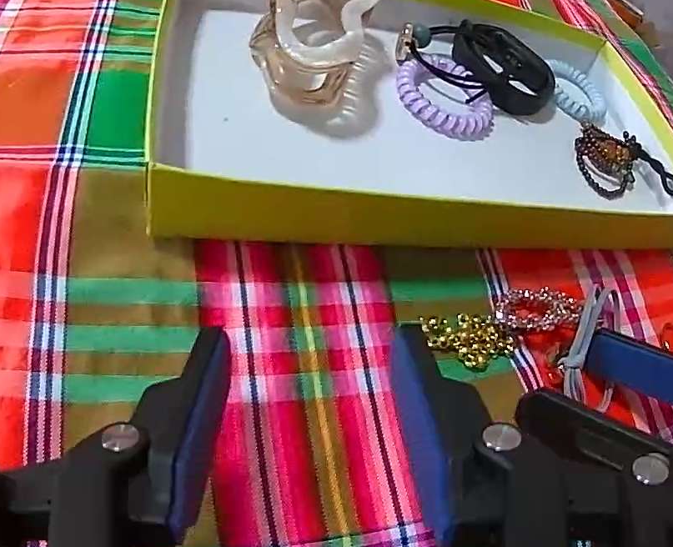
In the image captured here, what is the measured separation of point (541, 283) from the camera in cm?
20.3

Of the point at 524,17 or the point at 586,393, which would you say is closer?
the point at 586,393

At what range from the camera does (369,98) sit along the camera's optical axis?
0.223 metres

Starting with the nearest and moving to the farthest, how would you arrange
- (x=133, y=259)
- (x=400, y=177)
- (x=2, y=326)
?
1. (x=2, y=326)
2. (x=133, y=259)
3. (x=400, y=177)

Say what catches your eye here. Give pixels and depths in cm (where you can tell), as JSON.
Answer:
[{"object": "yellow-rimmed white tray", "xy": [399, 218], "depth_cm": 16.8}, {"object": "pink bead bracelet", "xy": [537, 308]}]

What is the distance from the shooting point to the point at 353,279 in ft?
0.583

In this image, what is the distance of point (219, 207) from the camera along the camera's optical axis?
0.150 m

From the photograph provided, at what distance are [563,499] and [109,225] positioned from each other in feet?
0.491

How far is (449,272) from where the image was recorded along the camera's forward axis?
19.1cm

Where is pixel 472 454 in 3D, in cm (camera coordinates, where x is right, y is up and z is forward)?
(2.3, -3.1, 8.1)

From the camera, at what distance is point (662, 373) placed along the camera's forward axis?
0.530 ft

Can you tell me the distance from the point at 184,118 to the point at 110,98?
0.033 meters

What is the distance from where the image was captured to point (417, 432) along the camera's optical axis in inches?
3.83

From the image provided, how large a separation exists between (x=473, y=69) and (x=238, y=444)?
8.35 inches

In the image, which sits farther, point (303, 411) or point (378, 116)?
point (378, 116)

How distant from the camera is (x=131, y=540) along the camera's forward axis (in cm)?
6.5

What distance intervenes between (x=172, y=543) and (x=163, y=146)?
0.143 meters

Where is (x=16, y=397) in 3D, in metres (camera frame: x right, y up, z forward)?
(-0.089, -0.038, 0.122)
